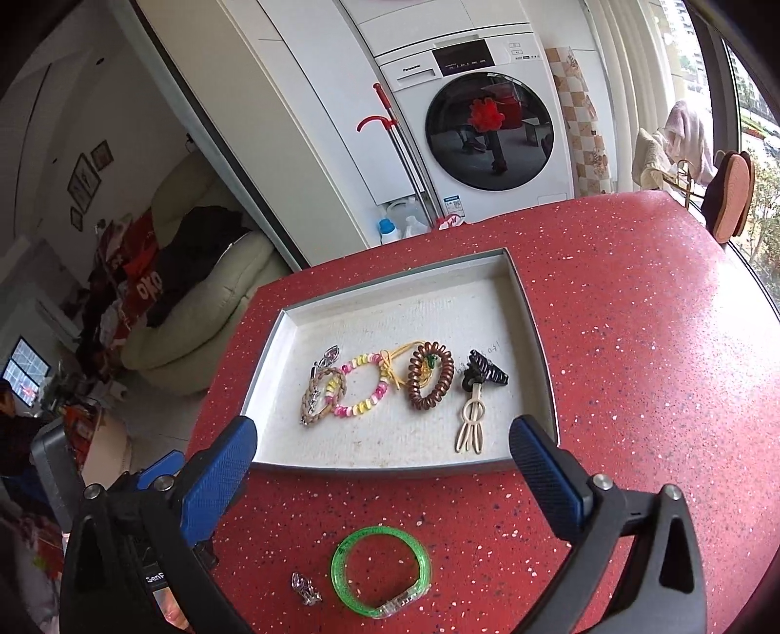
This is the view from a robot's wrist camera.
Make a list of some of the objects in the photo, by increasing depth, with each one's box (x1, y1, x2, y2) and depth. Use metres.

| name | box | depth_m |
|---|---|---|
| black hair claw clip | [469, 350, 509, 386] | 0.226 |
| brown spiral hair tie | [407, 342, 455, 410] | 0.255 |
| pink yellow beaded bracelet | [332, 353, 389, 417] | 0.273 |
| brown spiral hair tie | [301, 367, 347, 426] | 0.296 |
| white washing machine | [376, 24, 574, 222] | 0.814 |
| beige sofa | [121, 152, 290, 395] | 1.079 |

